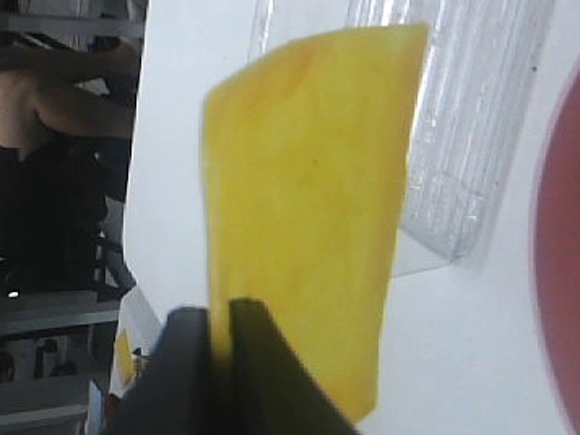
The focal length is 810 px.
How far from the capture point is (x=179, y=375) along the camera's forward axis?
0.096 m

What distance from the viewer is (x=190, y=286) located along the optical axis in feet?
2.045

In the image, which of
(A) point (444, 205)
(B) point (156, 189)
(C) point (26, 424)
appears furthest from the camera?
(C) point (26, 424)

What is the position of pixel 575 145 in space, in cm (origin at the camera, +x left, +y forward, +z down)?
(-9.1, 27.1, -2.4)

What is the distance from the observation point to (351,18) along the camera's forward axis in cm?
41.7

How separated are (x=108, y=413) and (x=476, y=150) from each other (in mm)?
1137

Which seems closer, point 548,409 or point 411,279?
point 548,409

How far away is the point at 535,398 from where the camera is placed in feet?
1.079

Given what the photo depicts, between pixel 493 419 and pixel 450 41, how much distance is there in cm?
15.7

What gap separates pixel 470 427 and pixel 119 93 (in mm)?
2139

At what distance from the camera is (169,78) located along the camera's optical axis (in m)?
0.654

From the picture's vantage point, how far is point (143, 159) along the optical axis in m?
0.713

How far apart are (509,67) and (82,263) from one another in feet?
6.912

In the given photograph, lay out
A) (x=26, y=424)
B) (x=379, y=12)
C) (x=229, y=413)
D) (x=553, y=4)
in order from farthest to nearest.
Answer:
(x=26, y=424) → (x=379, y=12) → (x=553, y=4) → (x=229, y=413)

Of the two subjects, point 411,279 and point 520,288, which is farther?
point 411,279

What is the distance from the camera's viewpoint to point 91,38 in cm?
253.7

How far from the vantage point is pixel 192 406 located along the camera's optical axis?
9.0 cm

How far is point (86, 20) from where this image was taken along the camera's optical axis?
2360mm

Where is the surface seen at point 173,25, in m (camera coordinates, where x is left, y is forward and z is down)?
(0.094, 0.643, -0.156)

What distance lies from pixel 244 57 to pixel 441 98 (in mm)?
204

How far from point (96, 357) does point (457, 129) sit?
2.985 meters

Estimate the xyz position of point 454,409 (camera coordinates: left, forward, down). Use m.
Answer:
(-0.069, 0.368, 0.082)

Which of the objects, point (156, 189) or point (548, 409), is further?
point (156, 189)
